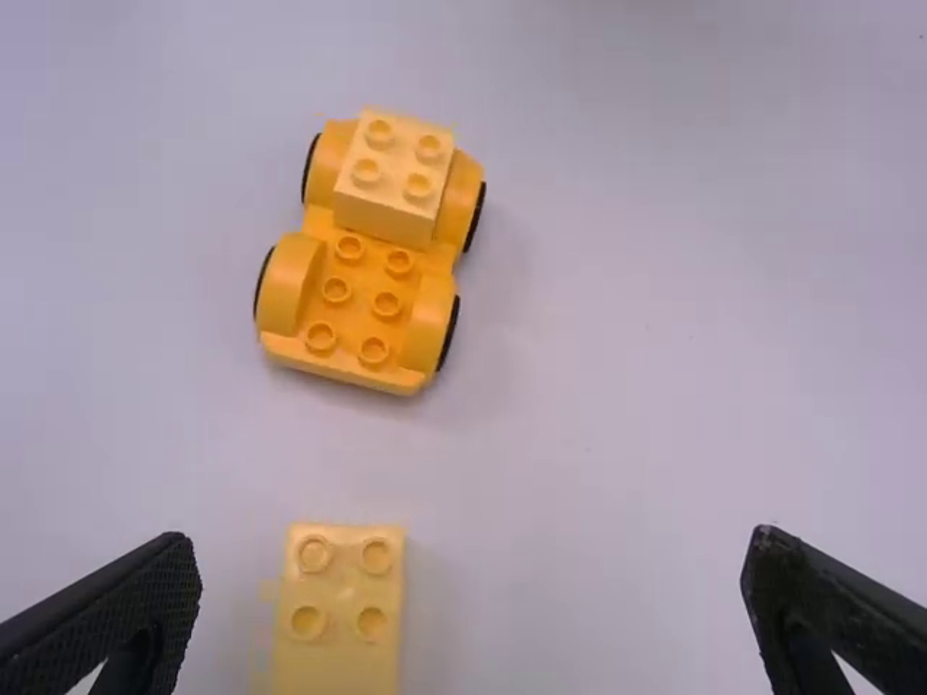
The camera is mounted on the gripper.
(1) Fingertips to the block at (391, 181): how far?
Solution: approx. 12.3 cm
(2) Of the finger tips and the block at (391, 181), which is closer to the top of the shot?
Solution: the block at (391, 181)
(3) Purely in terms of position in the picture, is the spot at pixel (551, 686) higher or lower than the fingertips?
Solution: lower
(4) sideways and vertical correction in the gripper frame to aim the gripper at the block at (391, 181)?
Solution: left: 2.4 cm; up: 4.4 cm
